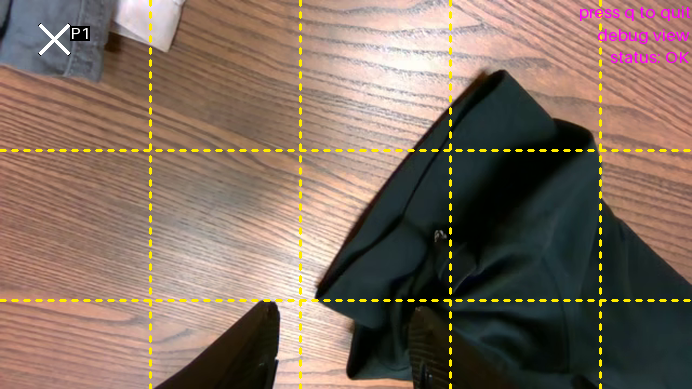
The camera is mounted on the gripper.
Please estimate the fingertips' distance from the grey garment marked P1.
About 17.7 centimetres.
